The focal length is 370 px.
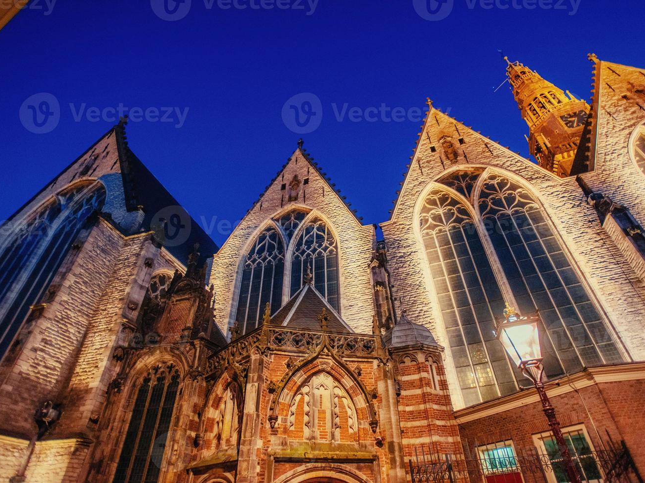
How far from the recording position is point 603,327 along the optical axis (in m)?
10.2

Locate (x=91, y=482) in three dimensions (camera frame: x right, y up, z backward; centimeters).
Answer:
(-584, -613, -962)

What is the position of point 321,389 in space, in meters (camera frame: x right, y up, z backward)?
(-0.01, -3.42, -8.58)

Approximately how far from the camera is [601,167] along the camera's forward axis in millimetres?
13220

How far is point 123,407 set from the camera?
1078 cm

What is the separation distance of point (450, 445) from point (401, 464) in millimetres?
1567

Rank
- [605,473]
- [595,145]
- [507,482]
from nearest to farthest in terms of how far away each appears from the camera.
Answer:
[605,473], [507,482], [595,145]

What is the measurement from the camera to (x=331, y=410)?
8286mm

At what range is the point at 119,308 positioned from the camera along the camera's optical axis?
13.1 m

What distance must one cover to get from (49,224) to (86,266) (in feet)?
25.4

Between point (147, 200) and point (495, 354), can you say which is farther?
point (147, 200)

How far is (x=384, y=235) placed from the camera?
48.4 ft

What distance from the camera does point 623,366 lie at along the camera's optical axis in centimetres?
711

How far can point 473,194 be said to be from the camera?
48.4 ft

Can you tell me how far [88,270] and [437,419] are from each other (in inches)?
506

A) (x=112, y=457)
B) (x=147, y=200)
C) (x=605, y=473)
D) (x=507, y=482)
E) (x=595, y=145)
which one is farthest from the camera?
(x=147, y=200)

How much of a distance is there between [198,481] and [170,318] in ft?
18.3

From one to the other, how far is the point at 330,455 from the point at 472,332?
6171mm

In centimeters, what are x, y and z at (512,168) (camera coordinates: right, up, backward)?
(772, 294, -1472)

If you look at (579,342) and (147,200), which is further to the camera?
(147,200)

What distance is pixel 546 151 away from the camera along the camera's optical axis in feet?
96.8

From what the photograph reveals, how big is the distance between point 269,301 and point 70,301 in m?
6.91

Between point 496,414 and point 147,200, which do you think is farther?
point 147,200
